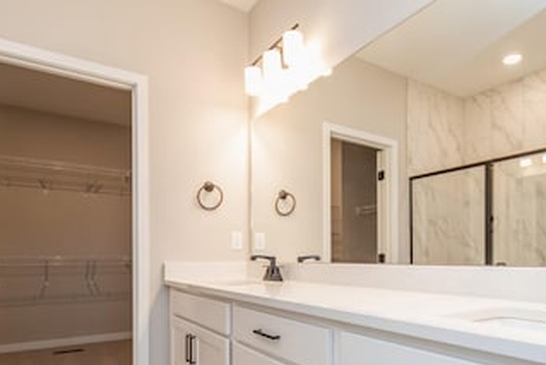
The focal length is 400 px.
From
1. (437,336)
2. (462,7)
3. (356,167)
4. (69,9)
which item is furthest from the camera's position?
(69,9)

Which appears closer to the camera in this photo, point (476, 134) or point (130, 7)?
point (476, 134)

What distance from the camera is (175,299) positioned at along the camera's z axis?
213cm

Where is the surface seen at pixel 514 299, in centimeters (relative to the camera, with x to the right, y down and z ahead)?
(71, 34, 110)

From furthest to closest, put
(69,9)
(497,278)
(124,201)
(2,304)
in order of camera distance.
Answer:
(124,201)
(2,304)
(69,9)
(497,278)

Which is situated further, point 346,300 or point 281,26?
point 281,26

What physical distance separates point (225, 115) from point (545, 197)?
1.90 meters

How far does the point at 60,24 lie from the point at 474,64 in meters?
2.00

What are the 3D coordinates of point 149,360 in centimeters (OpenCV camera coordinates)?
(-68, 100, 217)

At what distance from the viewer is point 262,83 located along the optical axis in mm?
2489

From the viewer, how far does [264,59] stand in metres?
2.44

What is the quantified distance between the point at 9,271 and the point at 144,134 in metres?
2.98

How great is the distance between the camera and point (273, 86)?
240 cm

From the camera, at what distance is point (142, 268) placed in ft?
7.26

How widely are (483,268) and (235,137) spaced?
176 cm

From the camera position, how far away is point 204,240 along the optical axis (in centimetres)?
243

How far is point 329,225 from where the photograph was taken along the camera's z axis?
1970 millimetres

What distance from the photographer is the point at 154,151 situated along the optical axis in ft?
7.71

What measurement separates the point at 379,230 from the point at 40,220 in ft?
13.2

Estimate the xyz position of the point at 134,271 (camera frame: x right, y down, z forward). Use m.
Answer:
(-0.77, 0.51, 2.25)

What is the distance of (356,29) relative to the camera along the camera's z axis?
188 cm

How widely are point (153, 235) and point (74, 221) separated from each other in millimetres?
2778

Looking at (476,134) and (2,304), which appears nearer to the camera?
(476,134)
